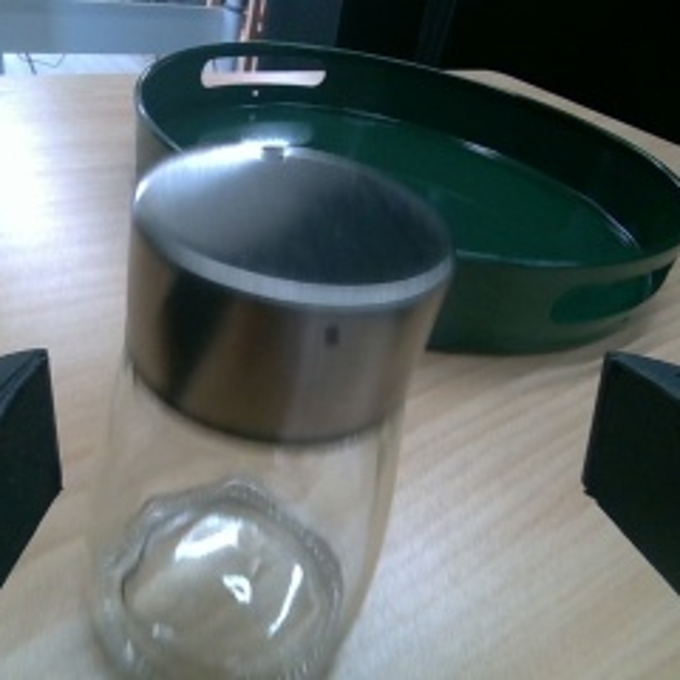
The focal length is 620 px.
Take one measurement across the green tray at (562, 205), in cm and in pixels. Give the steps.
Real span ≈ 29.1 cm
Edge pixels: (160, 60), (644, 302)
Span in pixels = √((644 − 160)² + (302 − 60)²) = 541 px
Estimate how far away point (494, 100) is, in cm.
45.1
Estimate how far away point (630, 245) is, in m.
0.367
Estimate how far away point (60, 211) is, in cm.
29.8
